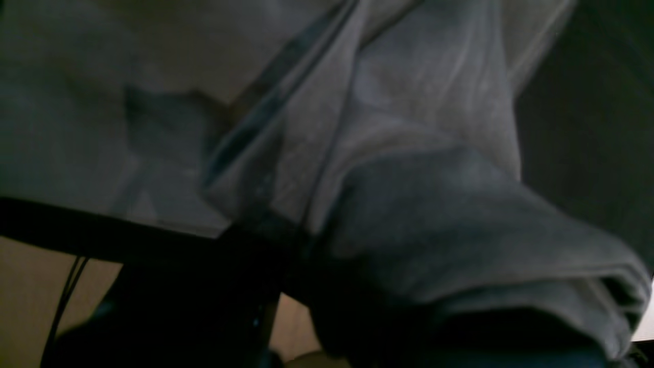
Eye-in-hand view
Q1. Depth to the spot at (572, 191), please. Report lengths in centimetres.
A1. It's 24.8 centimetres away.

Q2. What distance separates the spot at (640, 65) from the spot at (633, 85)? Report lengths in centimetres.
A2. 1.5 centimetres

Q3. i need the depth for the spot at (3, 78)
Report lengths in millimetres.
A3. Depth: 125 millimetres.

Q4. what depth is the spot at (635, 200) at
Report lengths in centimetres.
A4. The camera is 27.5 centimetres from the spot at (635, 200).

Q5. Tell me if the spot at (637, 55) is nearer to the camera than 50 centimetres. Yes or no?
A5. Yes.

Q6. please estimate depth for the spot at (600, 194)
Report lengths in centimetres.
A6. It's roughly 25.9 centimetres from the lens.

